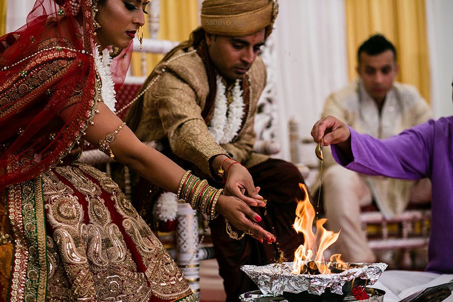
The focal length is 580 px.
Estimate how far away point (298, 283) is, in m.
1.500
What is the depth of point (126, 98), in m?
3.078
